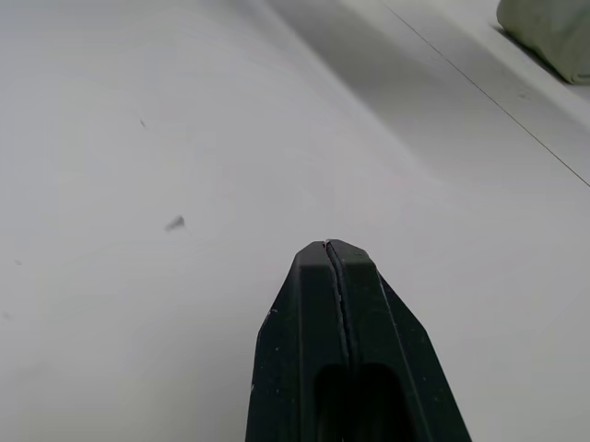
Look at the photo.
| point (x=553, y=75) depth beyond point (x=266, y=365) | 27cm |
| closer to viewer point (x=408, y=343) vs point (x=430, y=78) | Point (x=408, y=343) |
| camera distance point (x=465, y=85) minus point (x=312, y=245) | 18cm |
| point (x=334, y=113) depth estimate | 22cm |
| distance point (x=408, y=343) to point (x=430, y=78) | 26cm |
